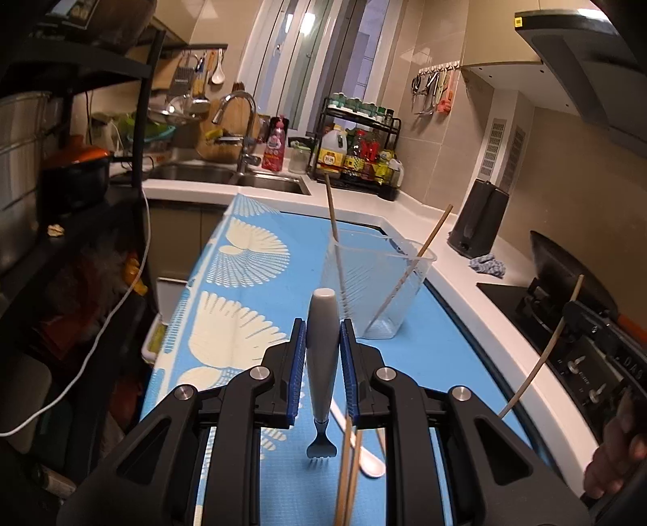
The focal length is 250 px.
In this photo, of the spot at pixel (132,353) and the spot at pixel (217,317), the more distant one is the spot at pixel (132,353).
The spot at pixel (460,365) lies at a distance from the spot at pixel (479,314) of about 0.112 m.
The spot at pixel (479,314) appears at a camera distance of 0.401 m.
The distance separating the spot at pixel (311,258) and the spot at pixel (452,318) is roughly 0.333 m.
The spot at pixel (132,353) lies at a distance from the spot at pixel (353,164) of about 1.179 m.
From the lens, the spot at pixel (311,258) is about 0.547 m away.
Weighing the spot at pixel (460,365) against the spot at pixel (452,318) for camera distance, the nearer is the spot at pixel (460,365).
